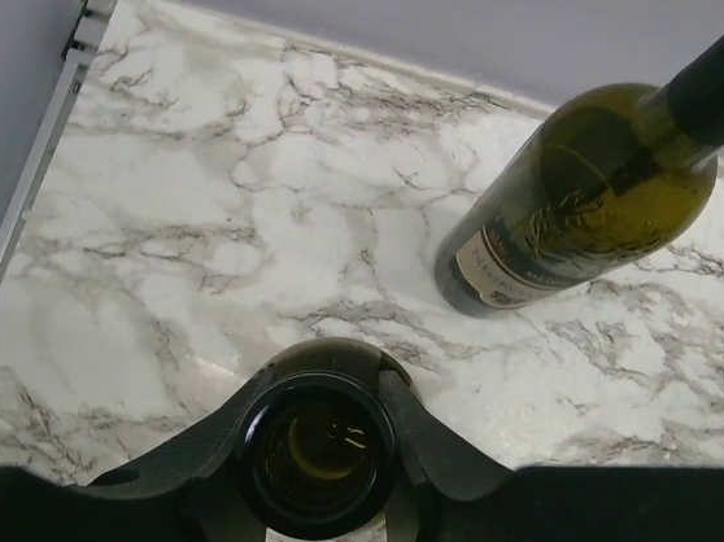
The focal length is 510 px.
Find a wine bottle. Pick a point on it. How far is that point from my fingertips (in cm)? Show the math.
Where the fingertips would meet: pixel (328, 382), depth ≈ 14.9 cm
Wine bottle: pixel (614, 175), depth ≈ 18.9 cm
Ahead = object depth - fingertip depth = 18.9 - 14.9 = 4.0 cm
Right of the fingertips ≈ 10.5 cm
Down from the fingertips ≈ -7.2 cm
Distance = √(ahead² + right² + down²) = √(4.0² + 10.5² + (-7.2)²) = 13.3 cm
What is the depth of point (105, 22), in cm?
41.0
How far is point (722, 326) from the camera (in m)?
0.41
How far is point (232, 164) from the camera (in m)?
0.39
